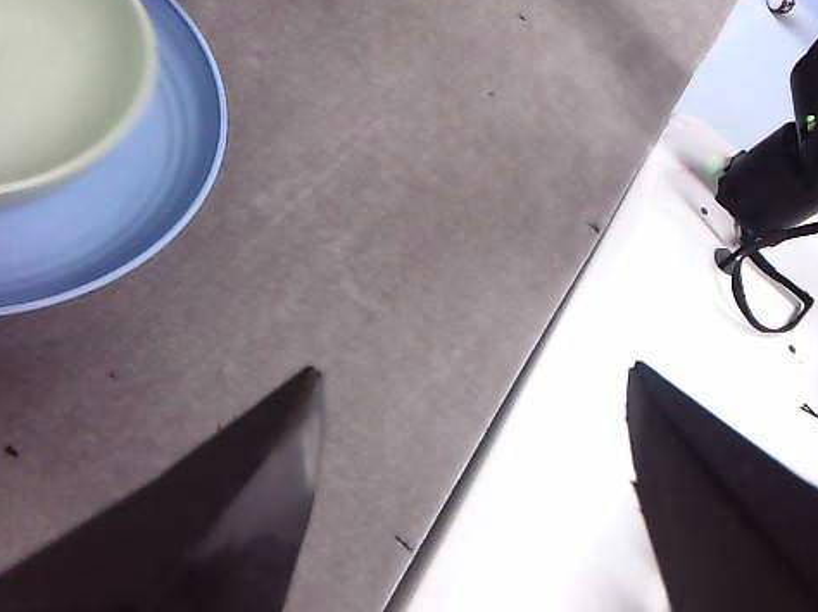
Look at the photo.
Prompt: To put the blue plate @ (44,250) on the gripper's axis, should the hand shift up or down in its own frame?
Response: You'd move down.

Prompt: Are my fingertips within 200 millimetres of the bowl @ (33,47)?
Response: no

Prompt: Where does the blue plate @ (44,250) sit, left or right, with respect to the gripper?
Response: Left, I think.

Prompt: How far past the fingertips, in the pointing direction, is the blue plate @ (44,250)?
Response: Looks like 18.6 centimetres.

